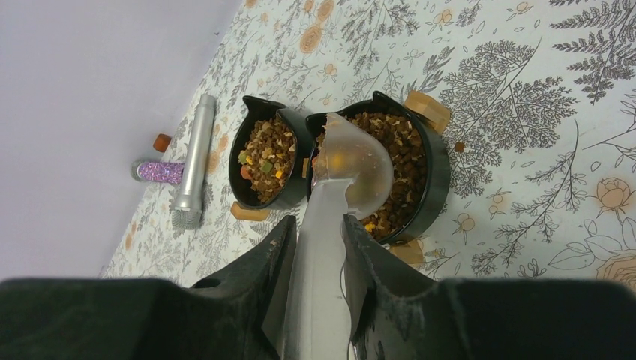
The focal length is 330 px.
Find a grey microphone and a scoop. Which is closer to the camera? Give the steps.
Grey microphone: pixel (188, 199), depth ≈ 52.6 cm
Scoop: pixel (352, 166), depth ≈ 18.4 cm
Comparison: 18.4 < 52.6
Closer to the camera: scoop
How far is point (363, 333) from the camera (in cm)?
7.8
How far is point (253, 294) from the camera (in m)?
0.068
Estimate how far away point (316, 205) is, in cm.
15.8
